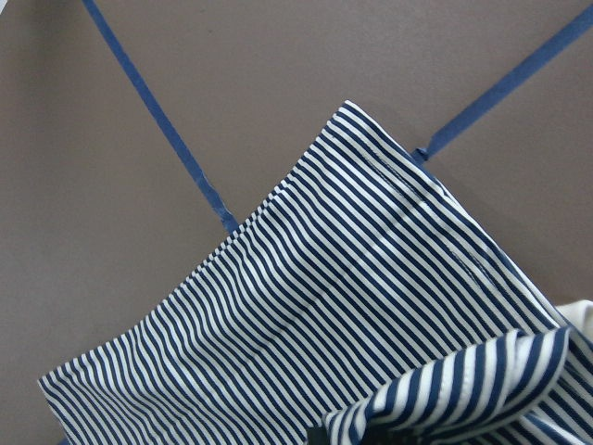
Tell me the distance between the camera and the spot at pixel (571, 330). No need to be exact.
around 206 millimeters
Checking: how far is the spot at pixel (20, 42) from my camera right now? No need to be exact.
around 419 millimeters
Find the distance between the spot at pixel (35, 281) and the spot at pixel (254, 23). No need to be exact.
around 275 millimeters
What depth does the camera see the spot at pixel (35, 281) at? No need to be exact.
around 358 millimeters
Looking at this photo, would you say the spot at pixel (437, 376) is nearer to the camera than the spot at pixel (286, 171)?
yes
Tell me the distance between the spot at pixel (286, 171) and the spot at pixel (399, 323). No need to be exact.
around 121 millimeters
